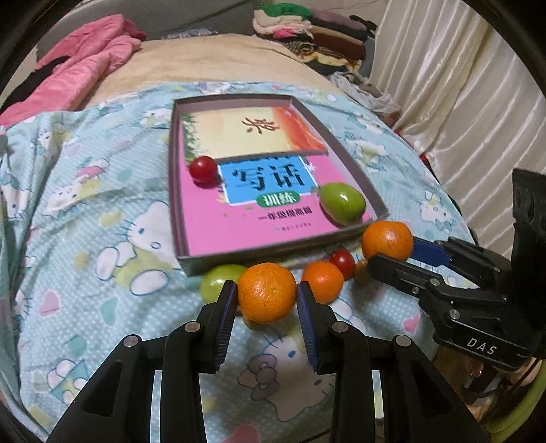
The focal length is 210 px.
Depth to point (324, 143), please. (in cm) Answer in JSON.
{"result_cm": 29.6}
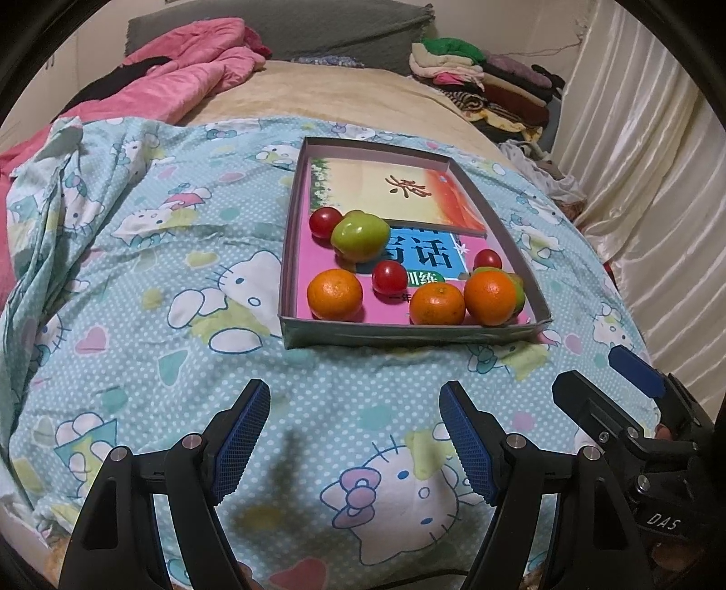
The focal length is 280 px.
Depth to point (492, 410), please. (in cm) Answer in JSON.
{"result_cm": 19.3}
